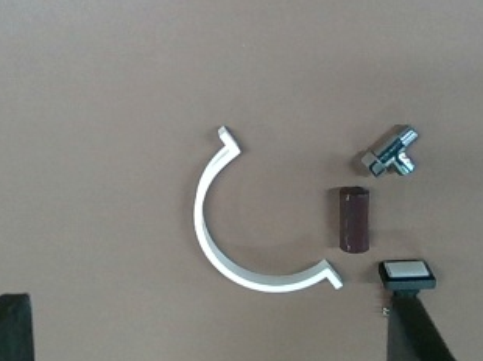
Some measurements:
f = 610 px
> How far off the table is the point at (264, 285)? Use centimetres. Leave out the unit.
2.0
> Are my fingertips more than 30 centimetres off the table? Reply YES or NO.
YES
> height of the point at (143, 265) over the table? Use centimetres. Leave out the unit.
0.0
